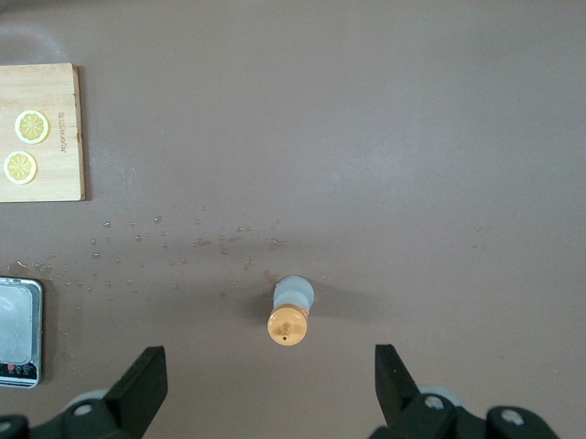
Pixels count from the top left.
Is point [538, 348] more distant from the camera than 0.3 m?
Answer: Yes
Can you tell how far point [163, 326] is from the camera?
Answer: Approx. 0.652 m
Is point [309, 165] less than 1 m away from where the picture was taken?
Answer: Yes
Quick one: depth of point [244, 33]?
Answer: Approx. 0.608 m
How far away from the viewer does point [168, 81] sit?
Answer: Approx. 0.621 m
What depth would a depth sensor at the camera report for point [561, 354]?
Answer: Approx. 0.614 m
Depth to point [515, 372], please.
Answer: Approx. 0.621 m
